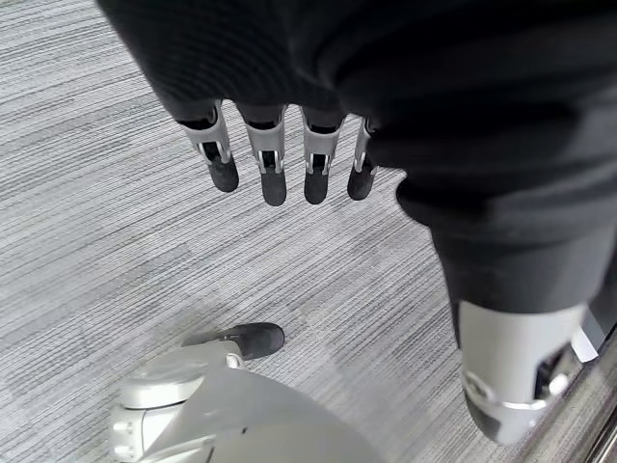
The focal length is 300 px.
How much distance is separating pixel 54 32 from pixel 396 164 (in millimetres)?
805

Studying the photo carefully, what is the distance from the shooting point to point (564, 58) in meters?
0.04

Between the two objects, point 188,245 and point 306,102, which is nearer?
point 306,102

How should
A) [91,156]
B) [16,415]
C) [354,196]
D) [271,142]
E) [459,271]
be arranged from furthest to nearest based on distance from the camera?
[91,156], [16,415], [354,196], [271,142], [459,271]

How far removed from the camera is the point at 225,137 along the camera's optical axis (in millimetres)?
134

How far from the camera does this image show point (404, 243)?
2.225 feet

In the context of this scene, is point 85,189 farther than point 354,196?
Yes

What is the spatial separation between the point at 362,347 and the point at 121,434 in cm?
43.9

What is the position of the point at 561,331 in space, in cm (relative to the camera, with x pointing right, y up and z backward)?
(5.4, -1.8, -6.6)

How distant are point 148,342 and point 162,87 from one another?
52.7 centimetres

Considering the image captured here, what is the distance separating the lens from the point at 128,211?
0.53m

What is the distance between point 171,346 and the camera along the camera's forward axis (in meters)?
0.51

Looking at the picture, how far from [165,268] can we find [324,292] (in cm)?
29.6

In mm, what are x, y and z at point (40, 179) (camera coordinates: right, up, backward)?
(-458, 115, -504)

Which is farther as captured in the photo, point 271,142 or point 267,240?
point 267,240

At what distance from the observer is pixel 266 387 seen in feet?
0.71

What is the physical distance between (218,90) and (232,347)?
0.36 m

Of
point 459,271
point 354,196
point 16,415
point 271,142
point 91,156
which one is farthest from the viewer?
point 91,156

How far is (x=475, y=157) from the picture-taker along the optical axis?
0.05 m

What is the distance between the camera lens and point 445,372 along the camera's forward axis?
635 mm

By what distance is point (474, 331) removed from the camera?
76mm

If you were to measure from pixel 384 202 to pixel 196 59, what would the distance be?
2.126ft

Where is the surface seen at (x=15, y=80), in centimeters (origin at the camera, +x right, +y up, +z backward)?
(-52.5, 29.5, -52.0)
